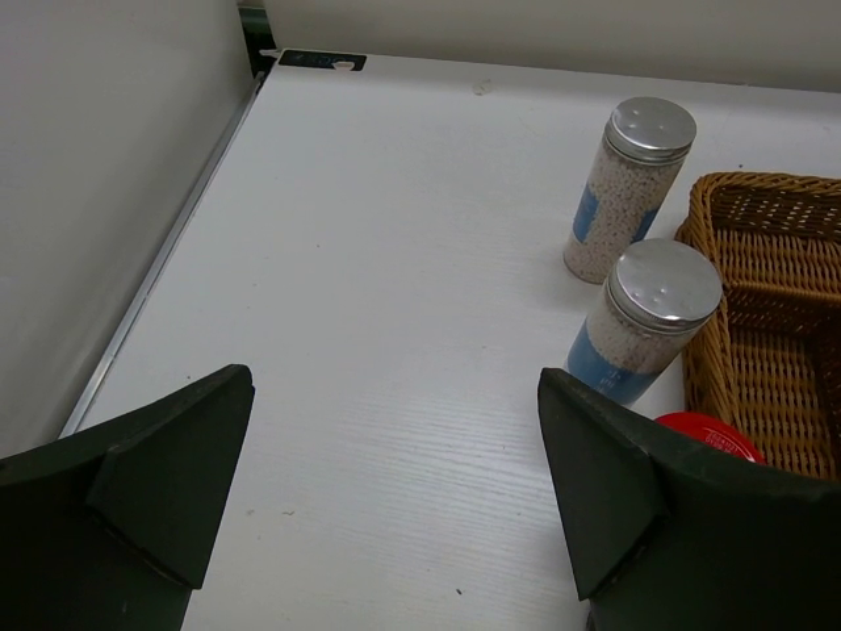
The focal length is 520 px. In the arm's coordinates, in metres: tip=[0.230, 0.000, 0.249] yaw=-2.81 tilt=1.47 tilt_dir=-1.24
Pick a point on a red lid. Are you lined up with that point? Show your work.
Red lid: pixel (702, 427)
Spot straight below the gripper: (402, 539)
Error right in the picture ~ 0.146 m
Error up in the picture ~ 0.026 m
Picture right, in the arm's axes = (cos(yaw), sin(yaw)) = (cos(-2.81), sin(-2.81)) = (-0.946, -0.326)
Picture up, in the arm's axes = (-sin(yaw), cos(yaw)) = (0.326, -0.946)
Move = error right * picture right + error up * picture up = 0.146 * (-0.946, -0.326) + 0.026 * (0.326, -0.946) = (-0.130, -0.072) m
Goal = tip + move = (0.230, 0.000) + (-0.130, -0.072) = (0.100, -0.072) m
Distance to move = sqrt((-0.130)**2 + (-0.072)**2) = 0.149 m
Lined up (within 0.02 m)? 0.149 >= 0.02, so no
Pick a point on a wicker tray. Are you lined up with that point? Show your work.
Wicker tray: pixel (764, 364)
Spot straight below the gripper: (402, 539)
Error right in the picture ~ 0.284 m
Error up in the picture ~ 0.125 m
Picture right, in the arm's axes = (cos(yaw), sin(yaw)) = (cos(-2.81), sin(-2.81)) = (-0.946, -0.326)
Picture up, in the arm's axes = (-sin(yaw), cos(yaw)) = (0.326, -0.946)
Move = error right * picture right + error up * picture up = 0.284 * (-0.946, -0.326) + 0.125 * (0.326, -0.946) = (-0.228, -0.211) m
Goal = tip + move = (0.230, 0.000) + (-0.228, -0.211) = (0.002, -0.211) m
Distance to move = sqrt((-0.228)**2 + (-0.211)**2) = 0.311 m
Lined up (within 0.02 m)? 0.311 >= 0.02, so no
